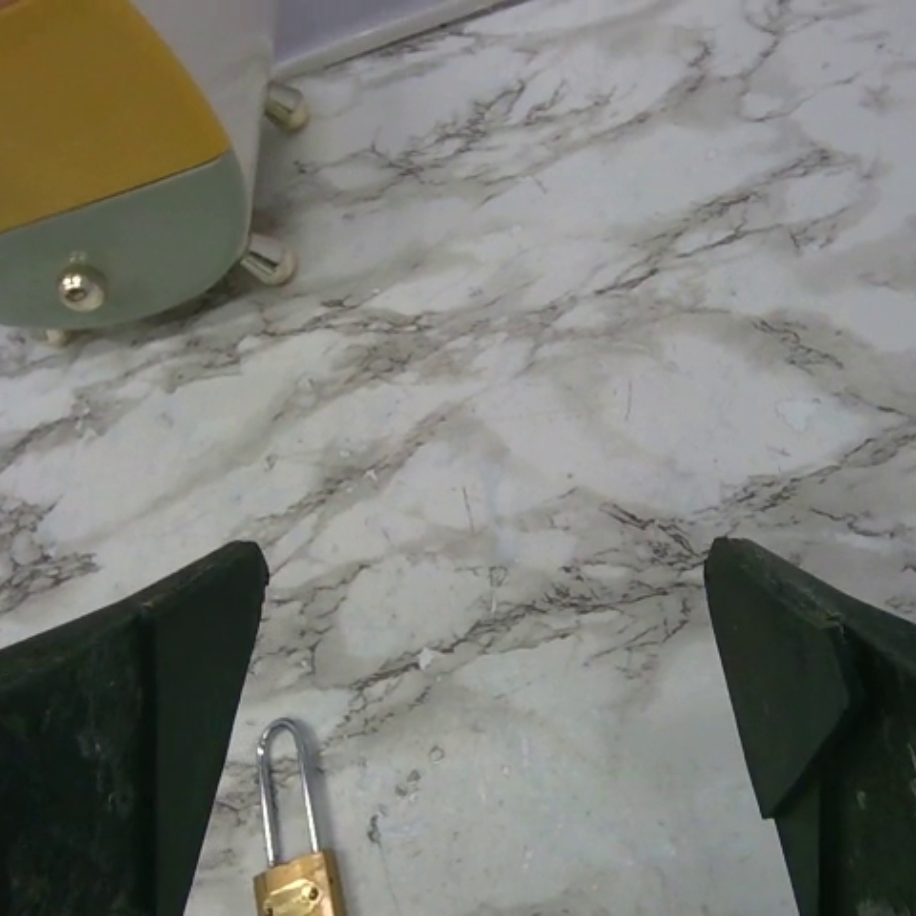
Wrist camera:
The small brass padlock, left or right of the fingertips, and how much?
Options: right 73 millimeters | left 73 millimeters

left 73 millimeters

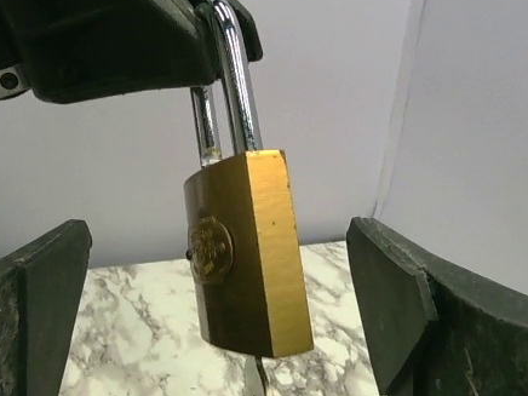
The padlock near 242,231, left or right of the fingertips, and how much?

right 7 millimeters

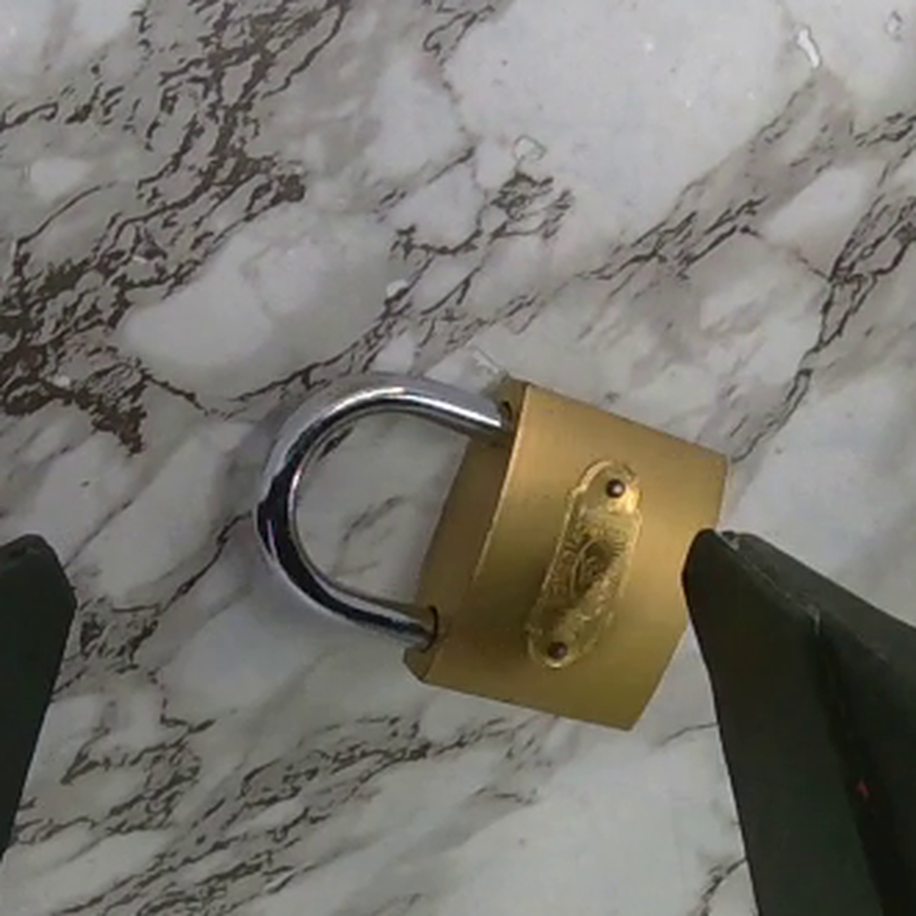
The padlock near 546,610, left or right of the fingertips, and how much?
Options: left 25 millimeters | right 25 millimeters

right 25 millimeters

